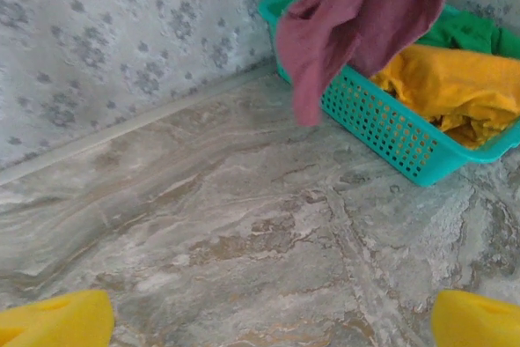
Looking across the image horizontally, which side of the teal basket at <394, 136> are the gripper fingers on?
Options: right | left
left
If someone slid the orange t-shirt at <456, 83> over to the teal basket at <394, 136>, would it travel up or down in the frame?
Options: up | down
down
Is the robot hand farther right than the orange t-shirt at <456, 83>?
Options: Yes | No
No
